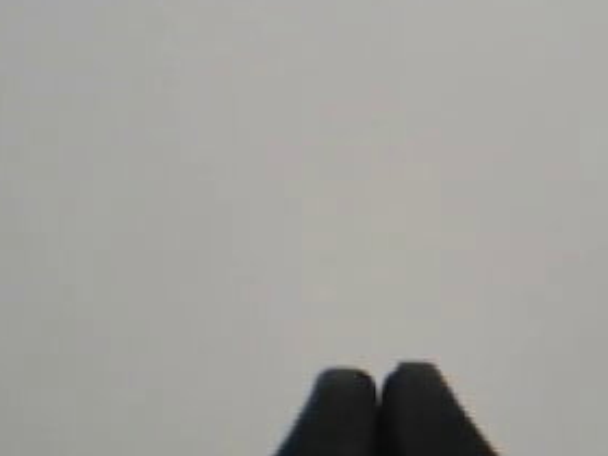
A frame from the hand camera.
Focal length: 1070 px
Estimate the distance between the camera and the spot at pixel (209, 74). Give it in millimeters.
=> 450 millimetres.
Quick one: the spot at pixel (352, 116) nearer the lens than the spot at pixel (326, 441)? (yes/no)
=> No.
With the spot at pixel (127, 372) as zero, what's the depth of the spot at pixel (70, 77), in millimeters?
=> 105 millimetres.
How far off is the spot at pixel (352, 116) from the spot at pixel (70, 77), in millimeters?
=> 132 millimetres.
How far does the camera sit from the spot at pixel (374, 35), in millimeters?
=> 443 millimetres.
The spot at pixel (14, 224) is how far from the camera, in millimeters?
=> 417 millimetres.
What is the direct line distance between the spot at pixel (374, 35) and the spot at pixel (127, 372), in millimeters?
=> 176 millimetres.
